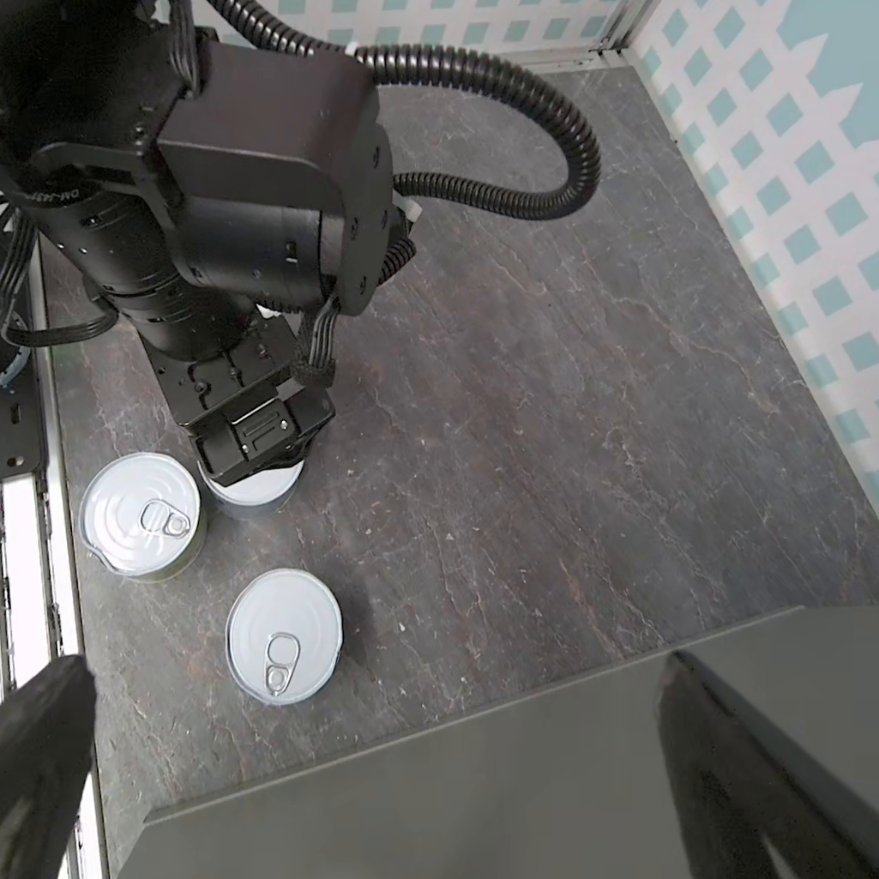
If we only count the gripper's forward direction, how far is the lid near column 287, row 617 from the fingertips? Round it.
The approach-axis offset between the TCP and the lid near column 287, row 617 is 20 centimeters.

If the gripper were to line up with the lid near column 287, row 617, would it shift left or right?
The lid near column 287, row 617 is positioned to the gripper's left.

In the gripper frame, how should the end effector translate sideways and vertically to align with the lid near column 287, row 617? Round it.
In the gripper frame, pointing the fingers straight at the lid near column 287, row 617 calls for a shift of 5 centimeters left and 22 centimeters down.

